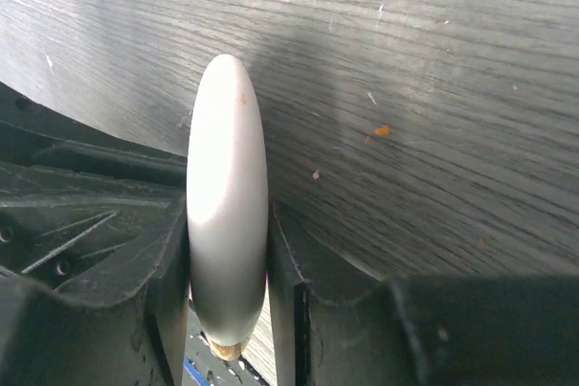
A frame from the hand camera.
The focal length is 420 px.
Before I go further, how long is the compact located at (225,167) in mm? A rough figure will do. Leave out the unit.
93

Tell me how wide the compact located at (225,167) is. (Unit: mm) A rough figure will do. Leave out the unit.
22

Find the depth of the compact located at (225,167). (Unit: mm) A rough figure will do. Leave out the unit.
105

